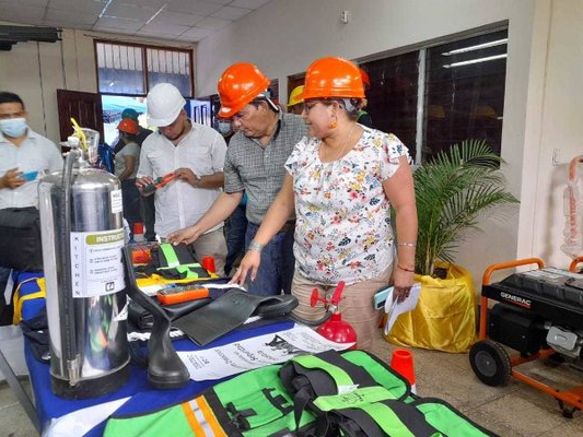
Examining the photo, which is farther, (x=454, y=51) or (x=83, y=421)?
(x=454, y=51)

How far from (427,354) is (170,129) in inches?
79.9

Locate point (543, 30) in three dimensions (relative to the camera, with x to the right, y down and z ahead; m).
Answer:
(1.56, -1.17, 2.99)

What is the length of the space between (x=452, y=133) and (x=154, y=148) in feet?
7.48

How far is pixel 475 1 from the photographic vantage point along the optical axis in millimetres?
3316

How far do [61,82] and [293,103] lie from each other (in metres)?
5.78

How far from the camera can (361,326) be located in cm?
163

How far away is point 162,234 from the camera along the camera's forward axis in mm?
2671

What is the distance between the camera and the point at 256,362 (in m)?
1.01

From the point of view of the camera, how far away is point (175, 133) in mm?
2557

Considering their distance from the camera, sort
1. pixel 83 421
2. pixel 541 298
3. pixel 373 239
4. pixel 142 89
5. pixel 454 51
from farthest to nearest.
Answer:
1. pixel 142 89
2. pixel 454 51
3. pixel 541 298
4. pixel 373 239
5. pixel 83 421

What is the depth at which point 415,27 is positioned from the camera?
12.5ft

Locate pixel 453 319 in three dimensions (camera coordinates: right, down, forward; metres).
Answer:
(1.01, 0.63, 3.01)

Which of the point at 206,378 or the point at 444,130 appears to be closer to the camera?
the point at 206,378

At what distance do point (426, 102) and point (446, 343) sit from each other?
77.4 inches

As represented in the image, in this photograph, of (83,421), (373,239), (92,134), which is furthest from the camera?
(373,239)

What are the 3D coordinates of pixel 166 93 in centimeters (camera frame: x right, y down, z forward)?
(-63, -63, 244)

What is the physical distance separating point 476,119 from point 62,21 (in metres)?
6.28

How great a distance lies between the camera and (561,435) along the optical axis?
216 cm

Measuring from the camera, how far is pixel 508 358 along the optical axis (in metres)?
2.49

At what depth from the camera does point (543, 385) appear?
92.9 inches

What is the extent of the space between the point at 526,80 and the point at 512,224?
937mm

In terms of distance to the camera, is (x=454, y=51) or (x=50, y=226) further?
(x=454, y=51)
